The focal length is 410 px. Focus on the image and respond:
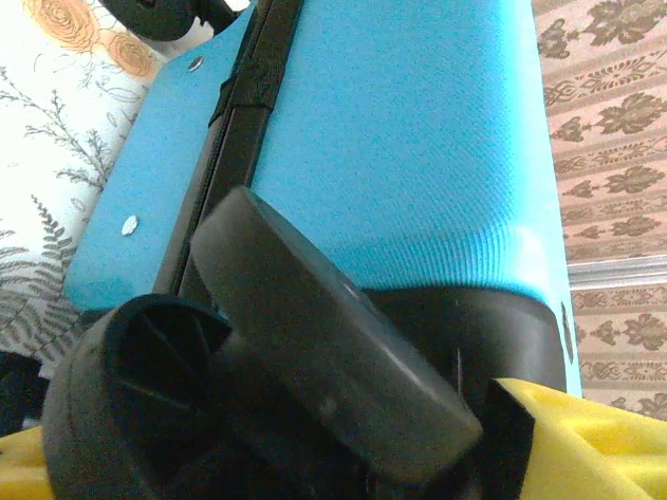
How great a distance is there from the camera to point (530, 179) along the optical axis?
0.351 ft

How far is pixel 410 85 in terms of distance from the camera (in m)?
0.14

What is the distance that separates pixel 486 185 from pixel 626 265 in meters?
0.86

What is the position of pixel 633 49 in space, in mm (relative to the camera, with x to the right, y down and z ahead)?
(300, -201, 405)

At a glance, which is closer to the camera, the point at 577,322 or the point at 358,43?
the point at 358,43

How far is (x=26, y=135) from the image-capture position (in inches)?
8.33

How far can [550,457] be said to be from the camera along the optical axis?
0.06m

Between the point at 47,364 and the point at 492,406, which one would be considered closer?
the point at 492,406

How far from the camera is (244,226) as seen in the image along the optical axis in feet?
0.22

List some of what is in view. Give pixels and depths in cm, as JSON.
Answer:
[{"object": "black spinner wheel", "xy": [313, 326], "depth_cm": 5.9}, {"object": "blue shell", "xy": [396, 134], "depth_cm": 12.8}]

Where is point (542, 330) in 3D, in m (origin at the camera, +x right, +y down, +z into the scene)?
(0.053, 0.020, 0.104)

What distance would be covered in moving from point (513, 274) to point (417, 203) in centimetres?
3.1

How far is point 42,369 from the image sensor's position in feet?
0.66

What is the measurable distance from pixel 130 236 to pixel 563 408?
0.17m

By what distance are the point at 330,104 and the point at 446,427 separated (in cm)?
12.4

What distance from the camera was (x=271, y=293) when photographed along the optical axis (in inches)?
2.39

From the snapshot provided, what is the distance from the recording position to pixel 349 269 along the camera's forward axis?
117mm

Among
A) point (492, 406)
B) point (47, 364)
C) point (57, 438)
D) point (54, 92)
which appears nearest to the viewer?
point (57, 438)
